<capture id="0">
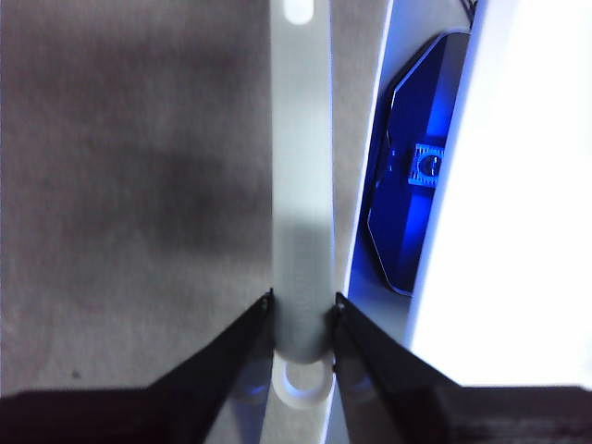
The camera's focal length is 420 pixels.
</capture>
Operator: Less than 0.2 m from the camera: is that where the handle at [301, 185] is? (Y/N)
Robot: Y
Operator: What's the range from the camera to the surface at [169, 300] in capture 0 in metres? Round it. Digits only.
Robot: 0.24
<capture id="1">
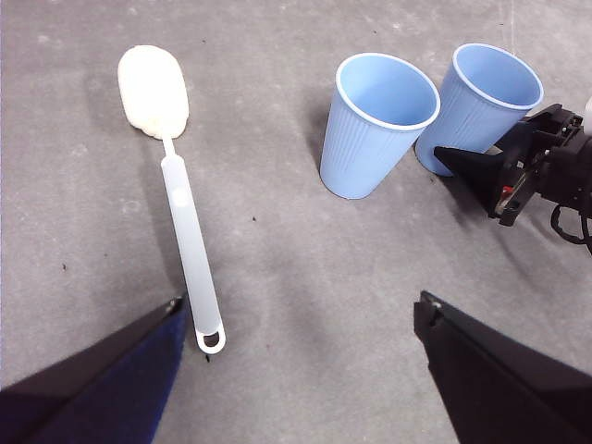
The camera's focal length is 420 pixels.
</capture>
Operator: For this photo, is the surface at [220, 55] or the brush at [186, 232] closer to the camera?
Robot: brush at [186, 232]
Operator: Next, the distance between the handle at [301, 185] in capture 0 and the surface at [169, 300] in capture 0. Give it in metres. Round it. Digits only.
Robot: 0.16
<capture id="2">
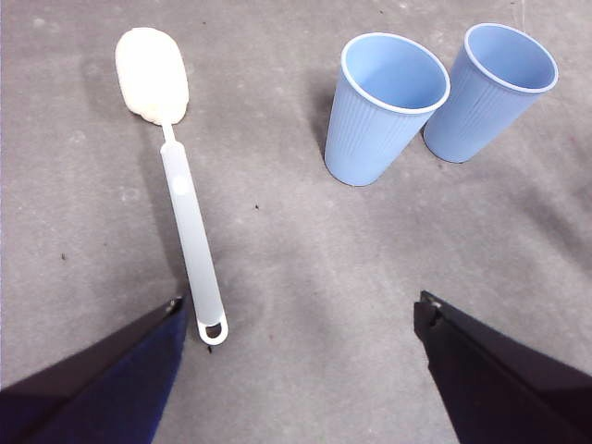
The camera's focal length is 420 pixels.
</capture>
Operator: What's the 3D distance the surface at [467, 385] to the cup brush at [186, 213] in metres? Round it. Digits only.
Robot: 0.25
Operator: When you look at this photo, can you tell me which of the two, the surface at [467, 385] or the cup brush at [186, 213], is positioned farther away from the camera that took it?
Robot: cup brush at [186, 213]
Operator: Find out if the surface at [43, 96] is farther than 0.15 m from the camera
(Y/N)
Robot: Y
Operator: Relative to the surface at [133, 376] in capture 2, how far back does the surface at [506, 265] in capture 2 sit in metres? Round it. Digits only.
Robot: 0.27
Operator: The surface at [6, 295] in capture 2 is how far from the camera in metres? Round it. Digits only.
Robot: 0.27
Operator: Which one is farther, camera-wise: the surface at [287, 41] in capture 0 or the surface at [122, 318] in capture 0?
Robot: surface at [122, 318] in capture 0
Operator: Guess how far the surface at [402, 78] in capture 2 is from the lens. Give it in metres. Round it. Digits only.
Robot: 0.34
